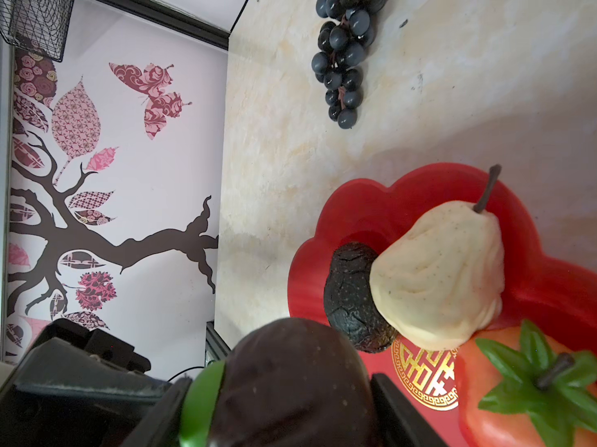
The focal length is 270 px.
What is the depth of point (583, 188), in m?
0.138
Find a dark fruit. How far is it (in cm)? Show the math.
Position in the image: (283, 372)
Edges: (217, 403), (373, 403)
Span in pixels = 373 - 217 = 156 px
Real span ≈ 4.1 cm
Depth = focal length · real span / span in pixels = 270 · 4.1 / 156 = 7.1 cm
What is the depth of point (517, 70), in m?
0.164
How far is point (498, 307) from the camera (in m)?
0.139
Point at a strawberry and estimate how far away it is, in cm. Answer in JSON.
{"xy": [529, 407], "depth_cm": 10.7}
